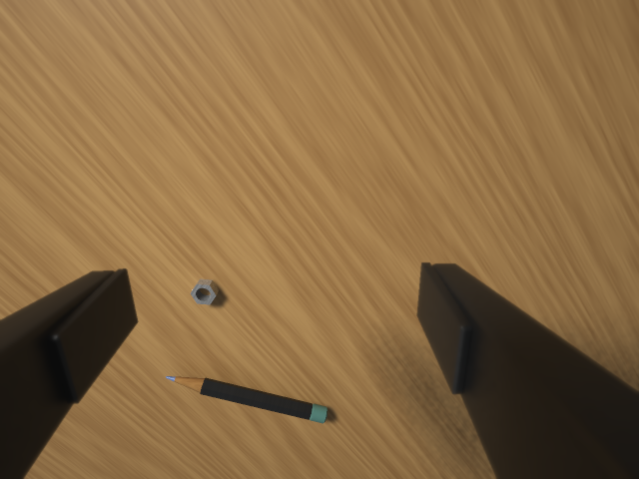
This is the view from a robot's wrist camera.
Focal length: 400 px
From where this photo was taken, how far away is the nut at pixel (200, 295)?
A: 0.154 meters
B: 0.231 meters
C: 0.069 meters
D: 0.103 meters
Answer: B: 0.231 meters
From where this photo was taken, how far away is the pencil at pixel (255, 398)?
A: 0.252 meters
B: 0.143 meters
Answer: A: 0.252 meters
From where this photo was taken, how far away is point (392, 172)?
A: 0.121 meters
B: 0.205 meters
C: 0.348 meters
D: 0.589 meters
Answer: B: 0.205 meters
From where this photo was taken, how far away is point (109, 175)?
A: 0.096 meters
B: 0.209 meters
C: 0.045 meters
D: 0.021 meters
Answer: B: 0.209 meters
